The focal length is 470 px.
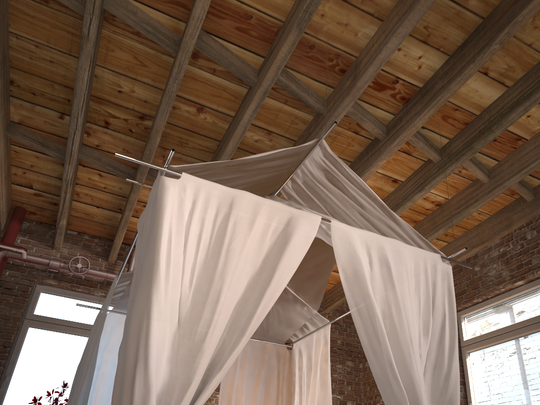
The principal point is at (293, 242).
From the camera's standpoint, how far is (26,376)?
4710mm

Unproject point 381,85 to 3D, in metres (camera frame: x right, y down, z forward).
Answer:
(0.67, -1.21, 3.57)

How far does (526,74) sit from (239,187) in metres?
2.30

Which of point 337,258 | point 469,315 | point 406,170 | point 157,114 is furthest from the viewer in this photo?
point 469,315

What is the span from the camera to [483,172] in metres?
4.24

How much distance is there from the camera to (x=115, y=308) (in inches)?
158

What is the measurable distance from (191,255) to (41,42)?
233cm

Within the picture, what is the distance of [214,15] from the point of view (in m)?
3.12

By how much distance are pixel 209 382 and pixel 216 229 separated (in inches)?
28.3

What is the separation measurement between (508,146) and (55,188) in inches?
173

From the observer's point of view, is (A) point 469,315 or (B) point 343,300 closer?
(A) point 469,315

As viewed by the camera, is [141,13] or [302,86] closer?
[141,13]

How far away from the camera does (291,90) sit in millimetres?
3485

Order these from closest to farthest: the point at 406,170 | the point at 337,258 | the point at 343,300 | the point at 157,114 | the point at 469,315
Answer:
the point at 337,258 < the point at 157,114 < the point at 406,170 < the point at 469,315 < the point at 343,300

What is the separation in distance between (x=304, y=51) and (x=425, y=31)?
33.2 inches

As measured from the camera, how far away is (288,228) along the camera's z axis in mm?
2409

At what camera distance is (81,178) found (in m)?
4.62

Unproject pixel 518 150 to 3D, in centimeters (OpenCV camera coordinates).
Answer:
(197, -81, 408)

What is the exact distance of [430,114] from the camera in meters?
3.46

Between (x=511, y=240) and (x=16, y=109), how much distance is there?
15.5 ft

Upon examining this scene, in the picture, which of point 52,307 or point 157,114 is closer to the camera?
point 157,114

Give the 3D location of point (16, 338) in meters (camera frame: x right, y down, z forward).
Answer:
(-2.86, 0.99, 4.81)

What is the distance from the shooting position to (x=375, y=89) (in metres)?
3.60
